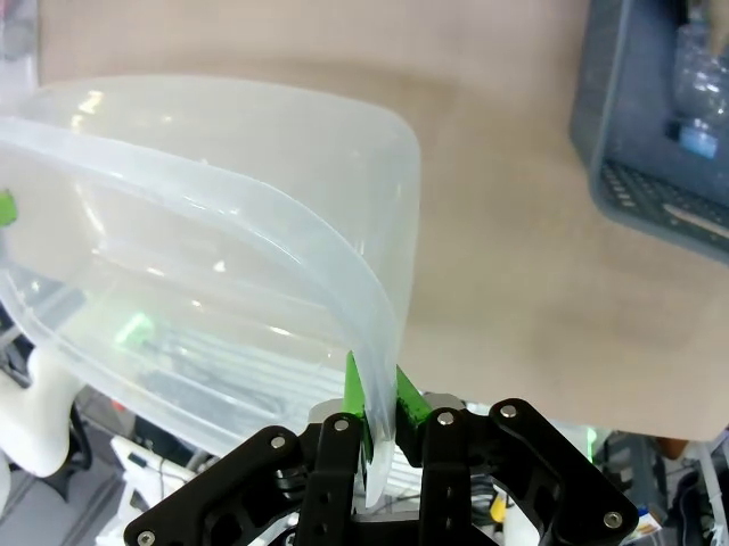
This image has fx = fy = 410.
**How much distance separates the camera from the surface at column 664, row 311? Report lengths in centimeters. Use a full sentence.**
Judging by eye, the surface at column 664, row 311 is 32.1 cm from the camera.

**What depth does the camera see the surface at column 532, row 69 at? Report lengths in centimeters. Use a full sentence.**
From where the picture was taken, the surface at column 532, row 69 is about 26.5 cm away.

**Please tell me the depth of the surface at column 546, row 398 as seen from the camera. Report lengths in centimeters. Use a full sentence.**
Looking through the camera, the surface at column 546, row 398 is about 40.2 cm away.

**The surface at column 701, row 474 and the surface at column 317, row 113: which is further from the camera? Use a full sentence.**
Comparing the surface at column 701, row 474 with the surface at column 317, row 113, the object at greater depth is the surface at column 701, row 474.

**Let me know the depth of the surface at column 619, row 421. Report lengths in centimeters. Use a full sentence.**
Looking through the camera, the surface at column 619, row 421 is about 39.2 cm away.

